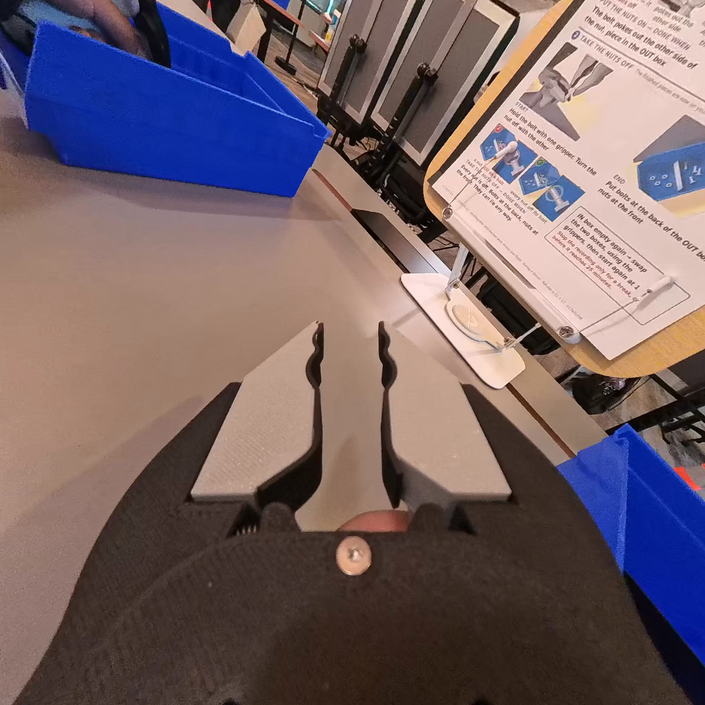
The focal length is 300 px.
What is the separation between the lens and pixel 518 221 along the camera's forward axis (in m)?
0.330

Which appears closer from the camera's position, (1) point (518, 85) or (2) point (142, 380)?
(2) point (142, 380)

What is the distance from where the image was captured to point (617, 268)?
28.8 centimetres

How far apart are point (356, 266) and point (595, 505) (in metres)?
0.357

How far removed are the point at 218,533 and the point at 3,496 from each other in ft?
0.495

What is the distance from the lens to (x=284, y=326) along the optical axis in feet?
0.916

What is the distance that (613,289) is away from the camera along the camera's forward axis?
29.0 cm

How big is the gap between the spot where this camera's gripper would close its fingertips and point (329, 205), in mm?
432

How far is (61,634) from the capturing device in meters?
0.045

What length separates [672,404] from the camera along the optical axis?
568 mm

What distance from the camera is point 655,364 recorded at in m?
0.282

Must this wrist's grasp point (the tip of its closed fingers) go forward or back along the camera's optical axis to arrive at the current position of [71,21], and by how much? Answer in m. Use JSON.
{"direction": "forward", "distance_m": 0.108}

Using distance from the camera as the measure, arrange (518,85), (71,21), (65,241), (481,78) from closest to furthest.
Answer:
(65,241) < (71,21) < (518,85) < (481,78)

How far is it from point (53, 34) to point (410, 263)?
0.453 m

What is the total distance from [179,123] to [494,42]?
726 millimetres

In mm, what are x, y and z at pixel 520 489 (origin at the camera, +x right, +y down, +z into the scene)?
(36, 30, 64)

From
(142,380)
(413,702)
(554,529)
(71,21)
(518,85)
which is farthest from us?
(518,85)

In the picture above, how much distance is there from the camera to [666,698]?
3.9 centimetres

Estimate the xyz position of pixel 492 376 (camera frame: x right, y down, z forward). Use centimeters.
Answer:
(20.0, 3.4, 42.0)

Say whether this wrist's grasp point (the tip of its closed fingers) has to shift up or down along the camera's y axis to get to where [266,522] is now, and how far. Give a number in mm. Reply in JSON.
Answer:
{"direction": "down", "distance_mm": 48}

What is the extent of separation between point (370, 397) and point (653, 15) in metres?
0.416

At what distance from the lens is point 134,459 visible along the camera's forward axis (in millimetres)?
161

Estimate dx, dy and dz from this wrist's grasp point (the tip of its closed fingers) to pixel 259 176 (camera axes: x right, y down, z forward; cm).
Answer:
(-12.0, -21.4, 23.1)

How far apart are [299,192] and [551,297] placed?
1.289ft

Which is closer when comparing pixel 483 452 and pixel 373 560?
pixel 373 560

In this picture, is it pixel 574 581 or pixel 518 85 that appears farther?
pixel 518 85

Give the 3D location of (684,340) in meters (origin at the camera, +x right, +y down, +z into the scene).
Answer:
(0.302, -0.011, 0.269)
